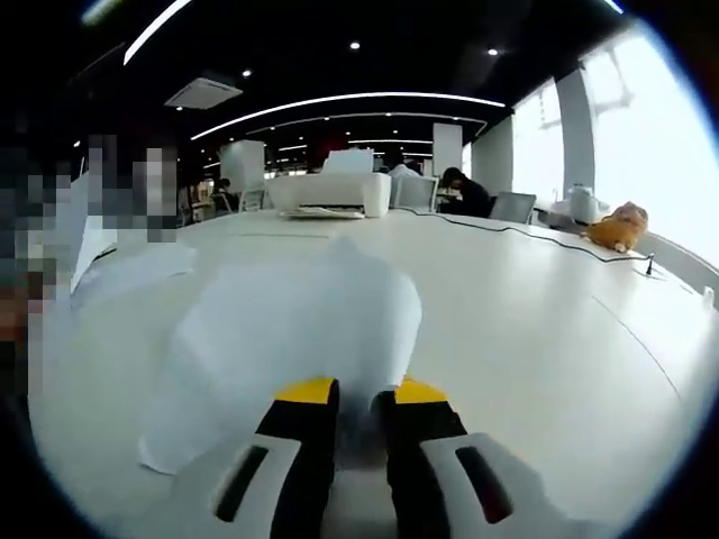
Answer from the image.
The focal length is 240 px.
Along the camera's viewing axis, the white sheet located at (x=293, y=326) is seventeen centimetres out.
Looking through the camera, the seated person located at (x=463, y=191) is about two hundred fifteen centimetres away.
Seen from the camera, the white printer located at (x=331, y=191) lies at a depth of seventy-five centimetres.
